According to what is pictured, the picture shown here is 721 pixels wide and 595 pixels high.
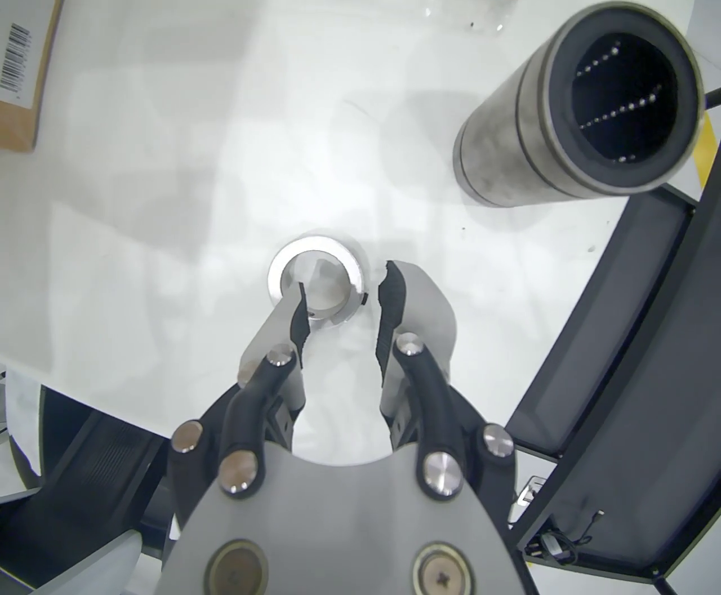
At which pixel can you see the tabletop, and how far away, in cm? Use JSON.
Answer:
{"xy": [169, 168], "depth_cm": 14.0}

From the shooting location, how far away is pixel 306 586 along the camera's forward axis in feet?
0.140

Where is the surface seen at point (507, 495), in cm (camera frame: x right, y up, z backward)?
(3.7, -4.8, -5.9)

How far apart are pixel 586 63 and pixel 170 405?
0.855ft

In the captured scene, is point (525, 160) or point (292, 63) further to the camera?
point (292, 63)

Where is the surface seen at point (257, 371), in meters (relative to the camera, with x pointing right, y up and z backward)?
(-0.029, -0.025, -0.084)

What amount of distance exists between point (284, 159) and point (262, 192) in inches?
0.81

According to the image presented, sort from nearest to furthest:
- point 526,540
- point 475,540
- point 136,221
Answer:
1. point 475,540
2. point 136,221
3. point 526,540

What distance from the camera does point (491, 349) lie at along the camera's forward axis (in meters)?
0.151

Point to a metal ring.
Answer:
(317, 244)

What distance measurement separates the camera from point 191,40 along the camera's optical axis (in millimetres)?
124

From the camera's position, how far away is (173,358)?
168 millimetres

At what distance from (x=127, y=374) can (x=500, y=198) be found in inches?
9.43

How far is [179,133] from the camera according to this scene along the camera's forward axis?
135mm

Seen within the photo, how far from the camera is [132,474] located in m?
0.485

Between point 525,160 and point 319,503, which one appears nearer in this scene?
point 319,503

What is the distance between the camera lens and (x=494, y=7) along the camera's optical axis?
0.111 m

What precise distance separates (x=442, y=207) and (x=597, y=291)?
2.635 ft

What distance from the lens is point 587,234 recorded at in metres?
0.132

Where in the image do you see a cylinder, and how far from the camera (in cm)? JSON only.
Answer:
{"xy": [523, 163], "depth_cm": 7.8}
